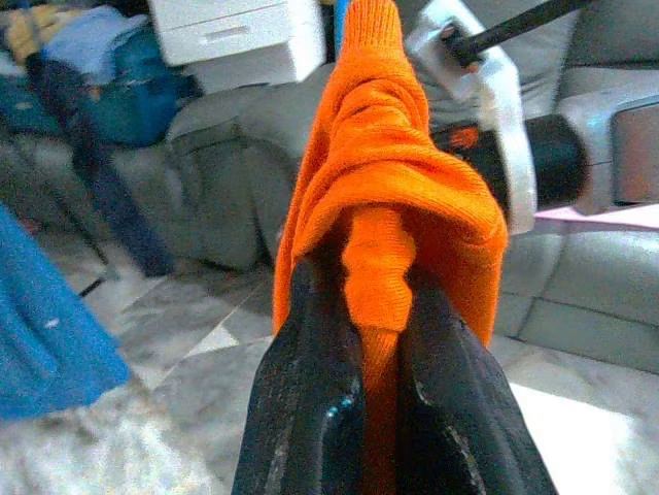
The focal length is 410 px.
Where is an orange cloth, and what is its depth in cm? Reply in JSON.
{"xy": [378, 191], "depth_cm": 6.9}
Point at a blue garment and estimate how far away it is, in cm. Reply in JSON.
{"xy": [60, 361], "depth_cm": 71.8}
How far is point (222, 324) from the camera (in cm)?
116.3
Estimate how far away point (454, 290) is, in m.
0.086
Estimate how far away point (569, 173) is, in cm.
19.0
